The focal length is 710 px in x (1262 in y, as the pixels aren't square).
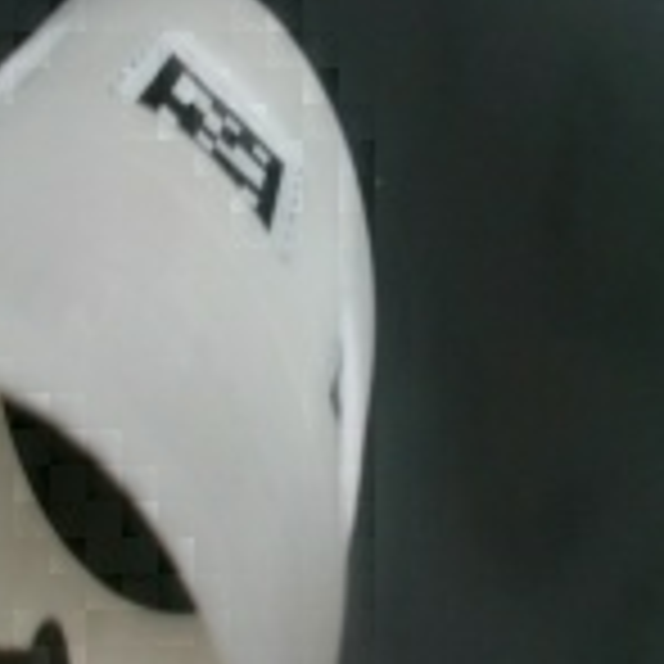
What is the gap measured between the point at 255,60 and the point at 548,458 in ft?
0.29

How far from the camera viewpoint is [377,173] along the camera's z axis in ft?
0.54

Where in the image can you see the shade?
[196, 313]

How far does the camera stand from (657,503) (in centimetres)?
17.7

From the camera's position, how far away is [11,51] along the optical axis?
0.16m

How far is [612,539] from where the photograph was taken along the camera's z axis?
179 mm

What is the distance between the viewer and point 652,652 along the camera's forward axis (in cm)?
18.3

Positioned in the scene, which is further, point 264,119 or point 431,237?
point 431,237

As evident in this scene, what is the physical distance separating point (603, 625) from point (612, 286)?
0.05 meters

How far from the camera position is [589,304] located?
0.17 metres

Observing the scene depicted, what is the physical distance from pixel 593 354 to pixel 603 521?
2.5 centimetres

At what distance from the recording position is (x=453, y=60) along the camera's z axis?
16.1cm

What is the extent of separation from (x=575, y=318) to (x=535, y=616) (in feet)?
0.15

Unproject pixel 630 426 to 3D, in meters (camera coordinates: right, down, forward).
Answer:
(0.073, 0.013, 0.174)

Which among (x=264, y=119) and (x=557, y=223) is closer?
(x=264, y=119)

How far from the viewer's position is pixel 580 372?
0.565 feet

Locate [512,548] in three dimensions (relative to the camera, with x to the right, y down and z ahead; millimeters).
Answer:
(45, 31, 178)
